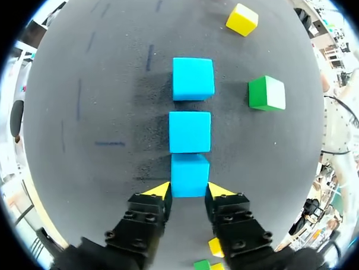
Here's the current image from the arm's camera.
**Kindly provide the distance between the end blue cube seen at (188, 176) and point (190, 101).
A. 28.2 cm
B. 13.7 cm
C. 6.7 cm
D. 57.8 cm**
C

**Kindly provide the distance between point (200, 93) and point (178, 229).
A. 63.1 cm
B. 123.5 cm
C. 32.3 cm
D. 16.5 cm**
D

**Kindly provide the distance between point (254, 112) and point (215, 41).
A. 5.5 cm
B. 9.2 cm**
B

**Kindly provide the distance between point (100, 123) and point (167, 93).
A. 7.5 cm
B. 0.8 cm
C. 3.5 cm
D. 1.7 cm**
A

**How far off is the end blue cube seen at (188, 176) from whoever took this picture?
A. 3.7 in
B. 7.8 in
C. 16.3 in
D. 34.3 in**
A

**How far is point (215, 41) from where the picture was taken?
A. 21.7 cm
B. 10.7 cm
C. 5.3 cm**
B

